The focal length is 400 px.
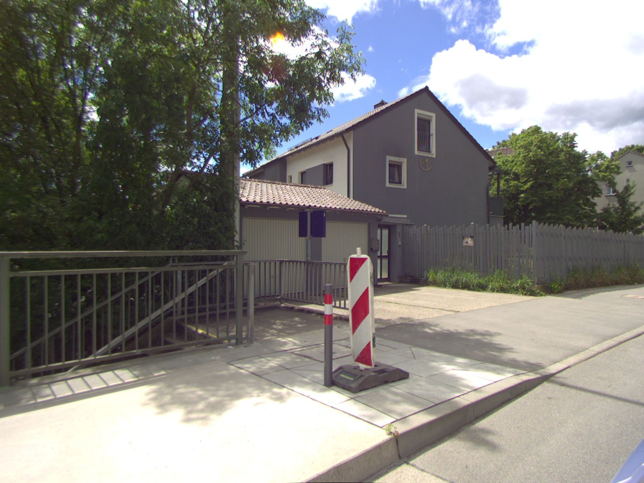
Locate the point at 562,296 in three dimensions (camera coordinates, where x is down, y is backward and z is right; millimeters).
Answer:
(1419, -10530, 6477)

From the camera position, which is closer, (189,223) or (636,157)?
(189,223)

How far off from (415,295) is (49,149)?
885 cm

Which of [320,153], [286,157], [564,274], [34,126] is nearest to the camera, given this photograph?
[34,126]

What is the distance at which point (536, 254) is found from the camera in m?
12.1

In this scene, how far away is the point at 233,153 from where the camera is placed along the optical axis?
30.1ft

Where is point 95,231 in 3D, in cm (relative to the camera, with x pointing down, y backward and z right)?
(-15, -644, -356)

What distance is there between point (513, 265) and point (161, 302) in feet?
32.3

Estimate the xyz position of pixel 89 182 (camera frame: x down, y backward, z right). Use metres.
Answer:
(-0.90, -6.39, -3.63)

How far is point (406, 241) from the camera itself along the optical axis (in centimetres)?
1492

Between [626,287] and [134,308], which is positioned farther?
[626,287]

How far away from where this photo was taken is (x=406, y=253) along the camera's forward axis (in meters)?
14.9

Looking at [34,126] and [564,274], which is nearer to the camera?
[34,126]

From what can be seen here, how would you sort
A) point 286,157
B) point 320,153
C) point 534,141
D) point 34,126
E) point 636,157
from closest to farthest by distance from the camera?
point 34,126, point 320,153, point 286,157, point 534,141, point 636,157

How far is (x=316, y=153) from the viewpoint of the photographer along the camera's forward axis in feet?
65.9

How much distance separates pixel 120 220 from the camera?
22.1ft

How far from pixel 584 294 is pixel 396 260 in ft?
19.9

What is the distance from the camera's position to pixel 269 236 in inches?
443

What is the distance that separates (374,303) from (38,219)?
6.71 meters

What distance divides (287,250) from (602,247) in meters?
11.1

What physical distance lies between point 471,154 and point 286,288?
16.1m

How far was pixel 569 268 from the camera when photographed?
12430 millimetres

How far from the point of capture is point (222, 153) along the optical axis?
7996mm
